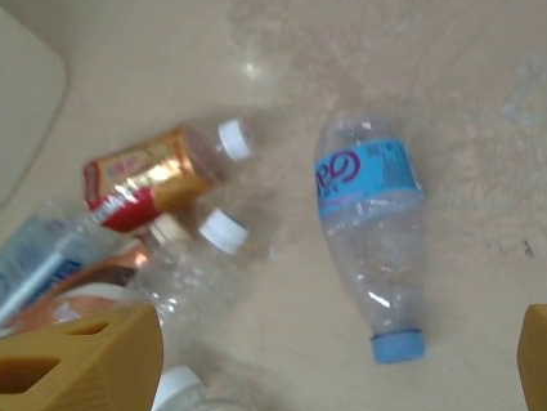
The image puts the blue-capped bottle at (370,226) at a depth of 33.0 centimeters.
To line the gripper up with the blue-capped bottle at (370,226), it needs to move 1.8 centimeters to the right.
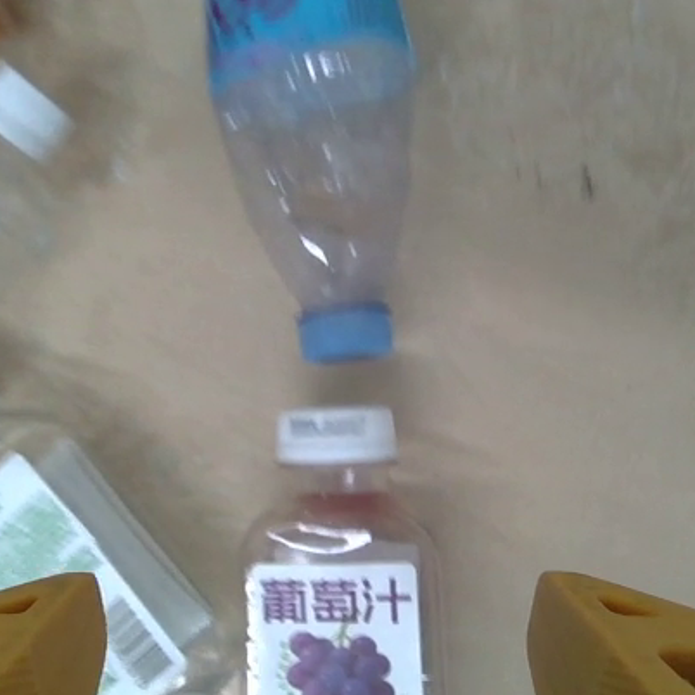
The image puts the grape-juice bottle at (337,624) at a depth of 21.0 centimeters.
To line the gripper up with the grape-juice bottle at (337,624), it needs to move 0.6 centimeters to the right.
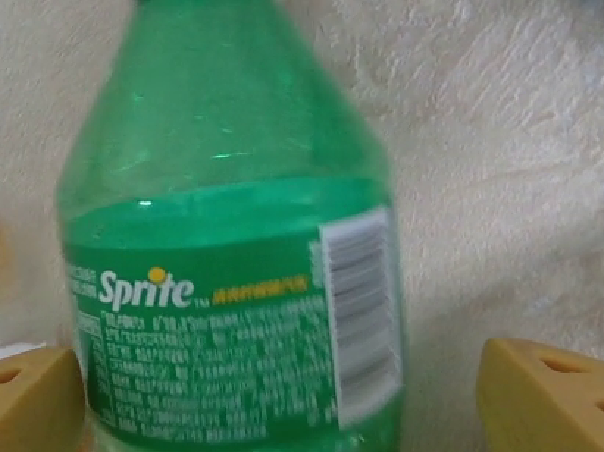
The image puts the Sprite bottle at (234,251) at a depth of 7.7 centimeters.
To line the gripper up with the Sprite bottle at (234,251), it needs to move 0.6 centimeters to the left.
